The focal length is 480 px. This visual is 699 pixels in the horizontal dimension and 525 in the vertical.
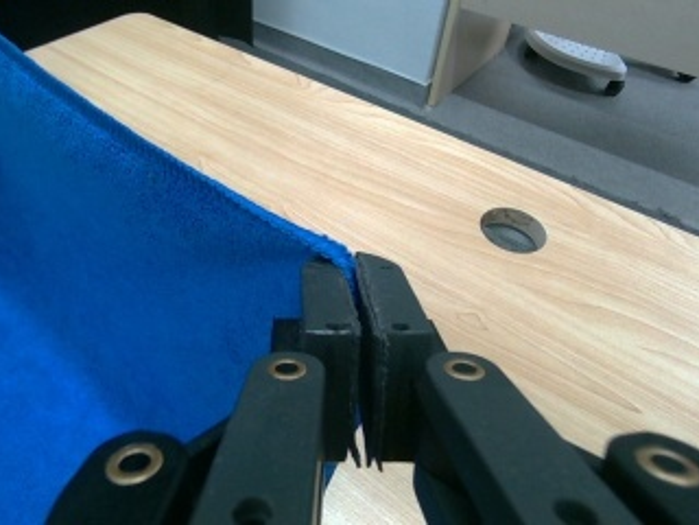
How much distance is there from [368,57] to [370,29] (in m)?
0.094

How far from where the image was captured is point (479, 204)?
1.294ft

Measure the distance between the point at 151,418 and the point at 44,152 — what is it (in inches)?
5.37

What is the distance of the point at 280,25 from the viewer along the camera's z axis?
1.738m

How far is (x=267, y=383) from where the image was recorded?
64 millimetres

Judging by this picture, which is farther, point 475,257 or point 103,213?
point 475,257

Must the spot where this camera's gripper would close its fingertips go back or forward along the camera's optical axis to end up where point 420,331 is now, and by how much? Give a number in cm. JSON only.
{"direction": "back", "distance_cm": 3.5}

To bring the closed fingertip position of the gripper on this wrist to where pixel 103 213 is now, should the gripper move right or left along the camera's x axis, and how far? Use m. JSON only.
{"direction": "left", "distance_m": 0.097}

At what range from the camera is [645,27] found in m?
1.194

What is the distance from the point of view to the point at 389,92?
1.624 meters

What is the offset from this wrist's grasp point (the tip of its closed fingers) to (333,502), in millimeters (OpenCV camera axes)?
(-7, 112, 121)

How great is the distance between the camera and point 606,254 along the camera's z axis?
369 millimetres

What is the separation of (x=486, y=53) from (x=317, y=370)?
6.348ft

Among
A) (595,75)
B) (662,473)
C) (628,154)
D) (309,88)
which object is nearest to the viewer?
(662,473)

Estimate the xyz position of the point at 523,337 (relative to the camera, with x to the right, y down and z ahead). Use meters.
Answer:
(0.109, 0.048, 0.311)

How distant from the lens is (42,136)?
7.28 inches

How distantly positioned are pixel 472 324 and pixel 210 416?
0.183 m

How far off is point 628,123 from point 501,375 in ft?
6.014

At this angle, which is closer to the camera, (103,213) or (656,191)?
(103,213)

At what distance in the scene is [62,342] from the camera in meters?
0.262

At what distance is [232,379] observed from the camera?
0.579 feet

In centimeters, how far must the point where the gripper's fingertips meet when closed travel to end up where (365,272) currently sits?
1.4

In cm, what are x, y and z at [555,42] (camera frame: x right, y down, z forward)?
(71.4, -76.6, 171.9)

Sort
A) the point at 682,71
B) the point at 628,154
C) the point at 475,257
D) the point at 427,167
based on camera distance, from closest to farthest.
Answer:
1. the point at 475,257
2. the point at 427,167
3. the point at 682,71
4. the point at 628,154

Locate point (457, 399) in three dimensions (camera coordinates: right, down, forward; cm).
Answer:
(1.4, 1.8, 6.3)

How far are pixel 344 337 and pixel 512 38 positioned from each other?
7.261ft

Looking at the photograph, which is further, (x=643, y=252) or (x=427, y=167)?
(x=427, y=167)
